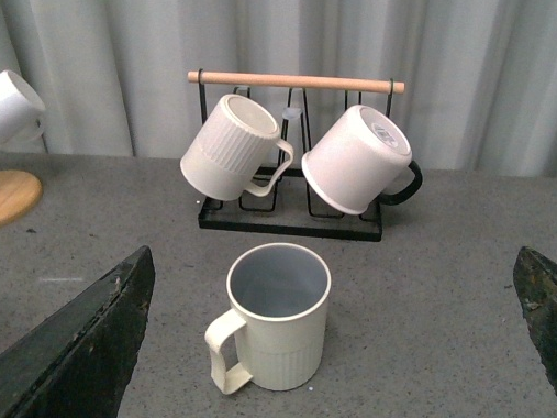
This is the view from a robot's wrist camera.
[request] In gripper-forward terms, how far away is the wooden bar @ x=209, y=77 from the tips?
[reply] 416 millimetres.
[request] How far the fingers are from the small smooth white cup @ x=278, y=285?
[reply] 316 millimetres.
[request] What direction, left or right, puts the gripper in line with the wooden bar @ x=209, y=77?
[reply] Left.
[request] What's the approach-axis offset to the smooth white mug @ x=363, y=153 from the fingertips?
[reply] 305 millimetres.
[request] Left or right of the claw is the smooth white mug @ x=363, y=153?
[reply] Right.
